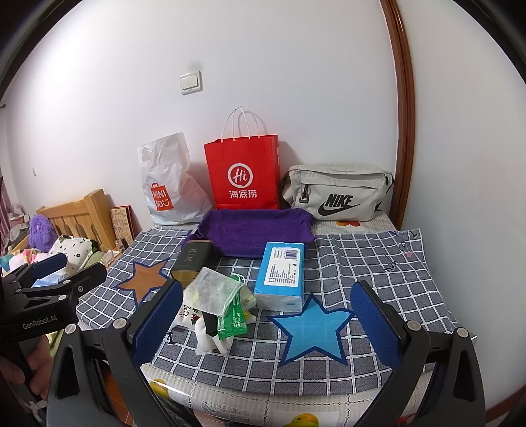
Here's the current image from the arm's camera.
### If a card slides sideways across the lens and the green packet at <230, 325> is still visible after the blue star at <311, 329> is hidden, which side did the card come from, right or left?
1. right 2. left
1.

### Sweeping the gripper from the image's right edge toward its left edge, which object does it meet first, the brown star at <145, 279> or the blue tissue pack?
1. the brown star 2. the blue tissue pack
2.

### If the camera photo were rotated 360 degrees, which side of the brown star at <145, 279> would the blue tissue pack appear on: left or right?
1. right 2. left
1.

